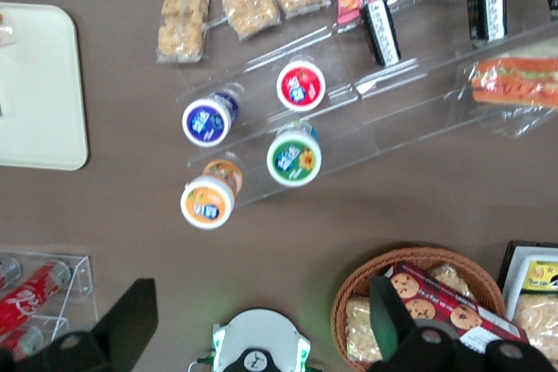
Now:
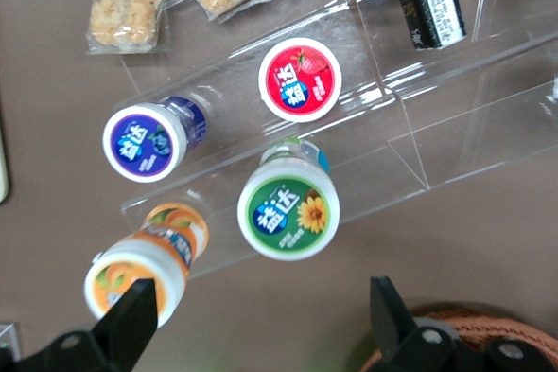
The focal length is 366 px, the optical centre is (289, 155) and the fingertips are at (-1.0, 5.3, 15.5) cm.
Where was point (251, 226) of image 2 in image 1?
[274, 166]
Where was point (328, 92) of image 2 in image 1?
[317, 93]
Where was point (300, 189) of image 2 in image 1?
[301, 146]
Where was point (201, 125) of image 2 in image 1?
[236, 111]
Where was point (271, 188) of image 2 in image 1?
[285, 146]
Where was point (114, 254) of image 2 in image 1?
[197, 182]
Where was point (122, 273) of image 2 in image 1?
[202, 193]
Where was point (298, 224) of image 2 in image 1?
[299, 165]
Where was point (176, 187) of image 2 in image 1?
[222, 151]
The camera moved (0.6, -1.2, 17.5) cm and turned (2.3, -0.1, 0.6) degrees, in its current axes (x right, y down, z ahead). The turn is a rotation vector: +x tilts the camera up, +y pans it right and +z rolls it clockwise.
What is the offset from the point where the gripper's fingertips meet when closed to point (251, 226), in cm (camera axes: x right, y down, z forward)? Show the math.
Match in image 1: (274, 166)
Lens distortion: small
Corrected for the turn = (274, 166) rotated by (-2.3, 0.1, -0.6) degrees = (275, 181)
Shift in y = 181 - 226 = -45 px
Pixels from centre = 181 - 155 = 26 px
Depth = (focal length * move down - pixels from centre * move ahead) / shift = (366 * (-1.2) - 26 * 17.5) / (-45) = (-439.2 - 455) / (-45) = -894.2 / (-45) = 19.9 cm
Right of the camera = (x - centre x) * depth / focal length = (251 - 289) * 19.9 / 366 = -2.1 cm
Down from the camera = (y - centre y) * depth / focal length = (226 - 155) * 19.9 / 366 = 3.9 cm
Offset = (right, down, depth) - fingertips = (-2.1, 3.9, 19.9) - (-1.0, 5.3, 15.5) = (-1.1, -1.4, 4.4) cm
Between the fingers? no
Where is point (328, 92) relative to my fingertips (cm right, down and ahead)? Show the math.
Match in image 1: (317, 93)
Lens distortion: small
Corrected for the turn = (317, 93) rotated by (-2.3, 0.1, -0.6) degrees = (317, 108)
Shift in y = 108 - 92 = 16 px
Pixels from centre = 108 - 155 = -47 px
Depth = (focal length * move down - pixels from centre * move ahead) / shift = (366 * (-1.2) - (-47) * 17.5) / 16 = (-439.2 - (-822.5)) / 16 = 383.3 / 16 = 24.0 cm
Right of the camera = (x - centre x) * depth / focal length = (328 - 289) * 24.0 / 366 = 2.6 cm
Down from the camera = (y - centre y) * depth / focal length = (92 - 155) * 24.0 / 366 = -4.1 cm
Offset = (right, down, depth) - fingertips = (2.6, -4.1, 24.0) - (-1.0, 5.3, 15.5) = (3.6, -9.4, 8.5) cm
Between the fingers? no
